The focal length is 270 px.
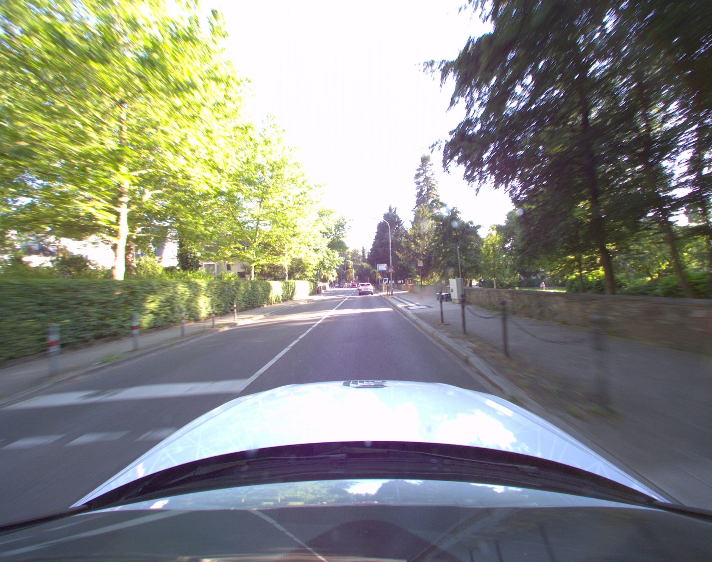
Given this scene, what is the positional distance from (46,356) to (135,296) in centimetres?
275

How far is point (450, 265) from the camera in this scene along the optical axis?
21.7m

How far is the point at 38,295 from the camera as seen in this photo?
20.8 ft

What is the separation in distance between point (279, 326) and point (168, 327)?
4.18 m

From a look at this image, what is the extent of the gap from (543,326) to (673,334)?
2.53m

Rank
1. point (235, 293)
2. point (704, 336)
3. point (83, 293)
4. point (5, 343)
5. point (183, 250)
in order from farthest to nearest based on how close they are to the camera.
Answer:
point (183, 250) > point (235, 293) > point (83, 293) > point (5, 343) > point (704, 336)

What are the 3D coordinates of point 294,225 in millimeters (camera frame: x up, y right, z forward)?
(4999, -6185, 24917)

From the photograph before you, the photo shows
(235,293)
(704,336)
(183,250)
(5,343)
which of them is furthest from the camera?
(183,250)

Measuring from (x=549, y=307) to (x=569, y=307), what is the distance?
0.74 meters

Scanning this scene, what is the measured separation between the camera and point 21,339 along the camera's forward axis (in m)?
5.86

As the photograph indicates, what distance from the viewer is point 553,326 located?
6.80 metres

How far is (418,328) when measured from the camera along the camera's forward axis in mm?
9045

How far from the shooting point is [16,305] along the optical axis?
5.76 metres

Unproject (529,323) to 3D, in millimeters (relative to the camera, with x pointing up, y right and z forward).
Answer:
(-1236, 4815, 7603)

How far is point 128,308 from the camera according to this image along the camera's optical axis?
862 cm

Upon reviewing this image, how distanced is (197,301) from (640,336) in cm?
1438

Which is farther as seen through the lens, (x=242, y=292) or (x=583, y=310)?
(x=242, y=292)

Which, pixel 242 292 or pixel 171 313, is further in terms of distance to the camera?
pixel 242 292

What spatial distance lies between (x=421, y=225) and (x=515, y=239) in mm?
18354

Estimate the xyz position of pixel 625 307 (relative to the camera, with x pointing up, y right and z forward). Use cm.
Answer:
(-55, 525, 527)

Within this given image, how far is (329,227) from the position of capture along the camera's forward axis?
4517cm

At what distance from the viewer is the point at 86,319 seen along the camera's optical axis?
732cm

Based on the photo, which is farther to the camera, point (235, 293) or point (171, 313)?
point (235, 293)
